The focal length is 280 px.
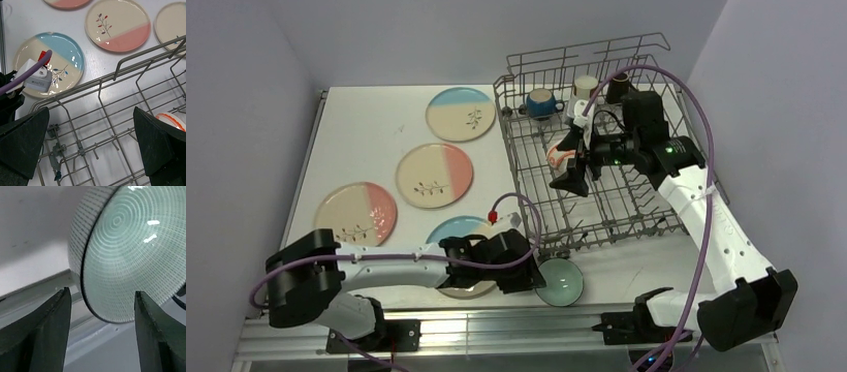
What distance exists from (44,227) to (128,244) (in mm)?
60

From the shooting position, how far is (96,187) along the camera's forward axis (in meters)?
0.142

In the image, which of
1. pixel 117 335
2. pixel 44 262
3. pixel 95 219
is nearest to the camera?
pixel 95 219

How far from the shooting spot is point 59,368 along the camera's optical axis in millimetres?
122

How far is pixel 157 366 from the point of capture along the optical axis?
0.241 ft

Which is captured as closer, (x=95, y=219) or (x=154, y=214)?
(x=95, y=219)

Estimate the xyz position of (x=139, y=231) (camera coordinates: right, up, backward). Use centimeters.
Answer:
(3.2, 3.3, -19.3)

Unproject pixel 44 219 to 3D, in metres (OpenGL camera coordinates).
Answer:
(-0.031, 0.038, -0.179)

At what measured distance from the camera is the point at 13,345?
3.11 inches

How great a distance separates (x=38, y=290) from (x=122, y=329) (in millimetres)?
121

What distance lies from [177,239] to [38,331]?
137 mm

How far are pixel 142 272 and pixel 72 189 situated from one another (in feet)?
0.254

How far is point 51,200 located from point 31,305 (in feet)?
0.257

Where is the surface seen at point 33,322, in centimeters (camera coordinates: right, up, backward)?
(-2.1, -1.5, -10.0)

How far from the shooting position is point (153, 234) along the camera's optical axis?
0.195 metres

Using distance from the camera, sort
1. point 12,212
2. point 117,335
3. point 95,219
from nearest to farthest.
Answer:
1. point 95,219
2. point 12,212
3. point 117,335

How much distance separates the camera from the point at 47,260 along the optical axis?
197 millimetres

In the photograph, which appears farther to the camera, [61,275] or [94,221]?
[61,275]

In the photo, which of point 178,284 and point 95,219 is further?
point 178,284

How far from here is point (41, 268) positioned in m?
0.198

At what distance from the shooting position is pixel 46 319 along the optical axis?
0.336 ft

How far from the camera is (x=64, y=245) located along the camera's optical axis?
0.654 ft

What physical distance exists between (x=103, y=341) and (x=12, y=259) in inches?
5.69
